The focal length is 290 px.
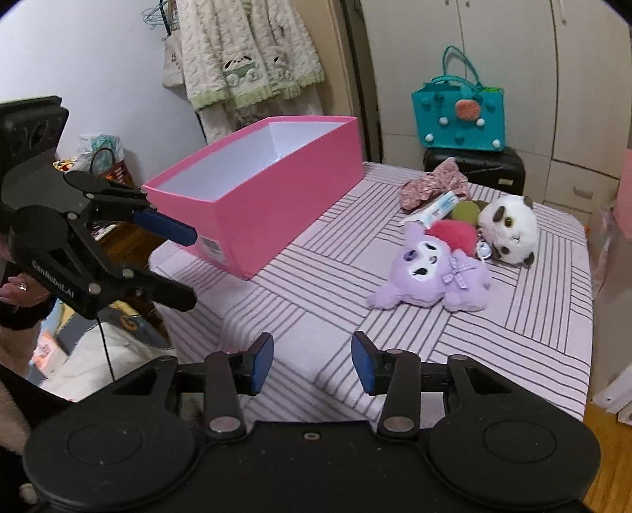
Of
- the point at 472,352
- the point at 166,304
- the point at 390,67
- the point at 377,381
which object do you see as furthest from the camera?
the point at 390,67

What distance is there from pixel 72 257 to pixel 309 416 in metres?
0.201

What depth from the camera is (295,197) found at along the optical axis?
35.9 cm

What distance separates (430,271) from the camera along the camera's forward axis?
25.5 centimetres

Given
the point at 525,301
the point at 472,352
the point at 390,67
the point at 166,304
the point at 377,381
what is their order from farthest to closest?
1. the point at 390,67
2. the point at 525,301
3. the point at 472,352
4. the point at 166,304
5. the point at 377,381

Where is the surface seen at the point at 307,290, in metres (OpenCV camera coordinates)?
(-0.003, 0.017, 0.314)

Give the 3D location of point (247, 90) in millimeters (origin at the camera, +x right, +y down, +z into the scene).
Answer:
(-221, -649, 875)

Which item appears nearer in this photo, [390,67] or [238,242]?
[238,242]

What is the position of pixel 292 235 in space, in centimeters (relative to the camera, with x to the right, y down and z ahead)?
(-2.3, -5.1, 38.0)

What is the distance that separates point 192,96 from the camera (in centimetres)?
78.8

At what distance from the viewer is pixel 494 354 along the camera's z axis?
21.4cm

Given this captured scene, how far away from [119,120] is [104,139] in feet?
0.563

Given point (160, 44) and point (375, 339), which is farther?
point (160, 44)

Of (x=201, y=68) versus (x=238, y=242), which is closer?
(x=238, y=242)

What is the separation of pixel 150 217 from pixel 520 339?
0.344 metres

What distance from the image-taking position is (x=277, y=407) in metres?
0.225

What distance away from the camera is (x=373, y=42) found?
2.650 ft

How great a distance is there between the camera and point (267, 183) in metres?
0.315

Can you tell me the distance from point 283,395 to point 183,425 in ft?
0.631

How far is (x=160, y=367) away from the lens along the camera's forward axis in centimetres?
8.2

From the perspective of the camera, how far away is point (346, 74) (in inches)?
41.16

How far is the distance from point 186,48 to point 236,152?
0.629m

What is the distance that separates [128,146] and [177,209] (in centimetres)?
122.9
